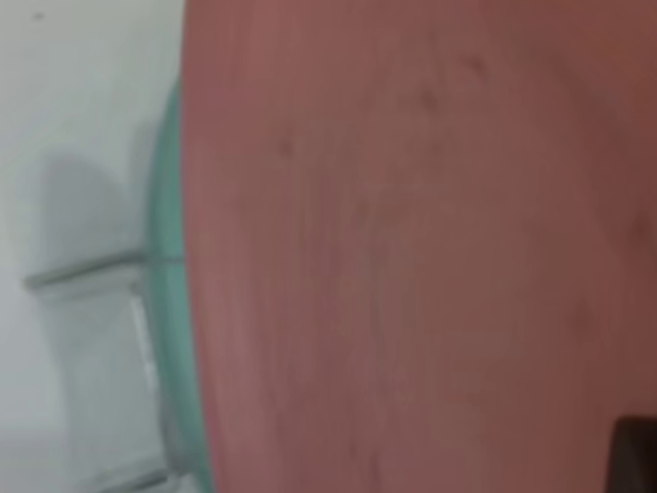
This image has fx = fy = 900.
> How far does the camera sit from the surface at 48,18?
37.7 cm
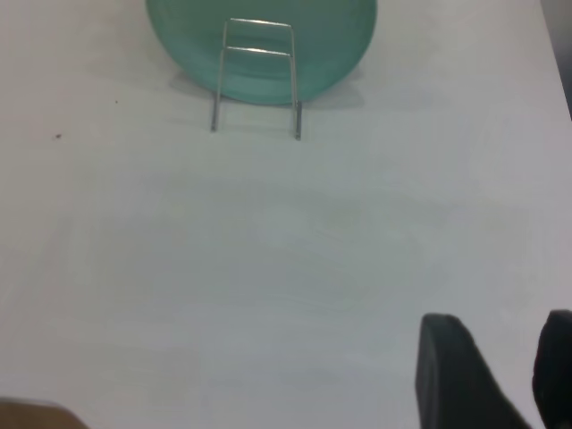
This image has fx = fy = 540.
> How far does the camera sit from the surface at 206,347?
43.2 cm
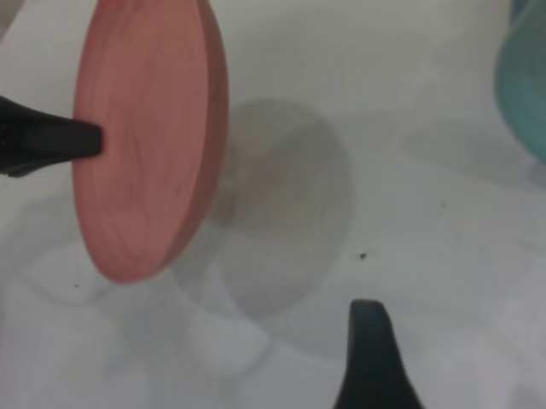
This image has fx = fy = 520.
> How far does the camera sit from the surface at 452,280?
34.0 cm
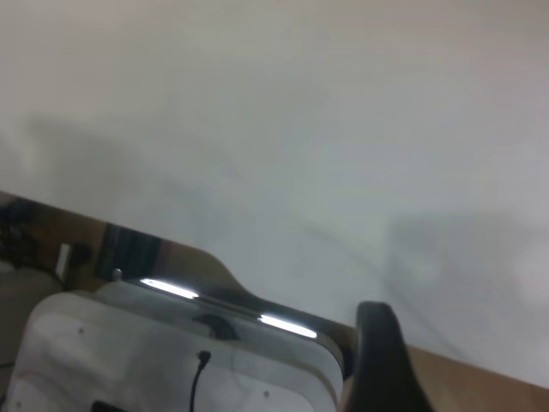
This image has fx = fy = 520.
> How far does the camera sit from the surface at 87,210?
47.3 cm
